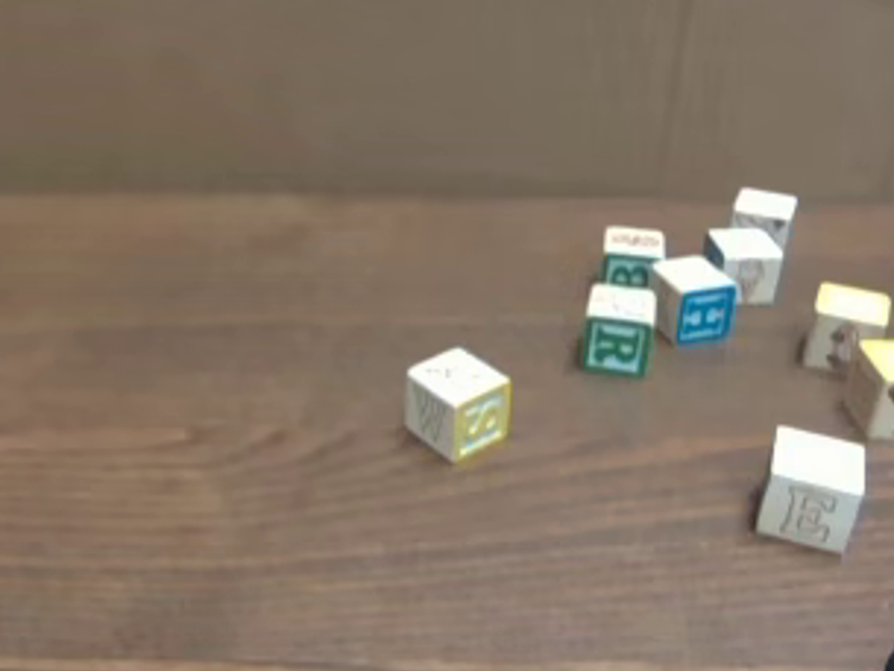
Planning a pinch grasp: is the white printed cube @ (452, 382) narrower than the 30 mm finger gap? no
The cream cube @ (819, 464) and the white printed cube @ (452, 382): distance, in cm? 13.7 cm
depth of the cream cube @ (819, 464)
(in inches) 13.2 in
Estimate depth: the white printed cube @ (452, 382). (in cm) 38.3 cm
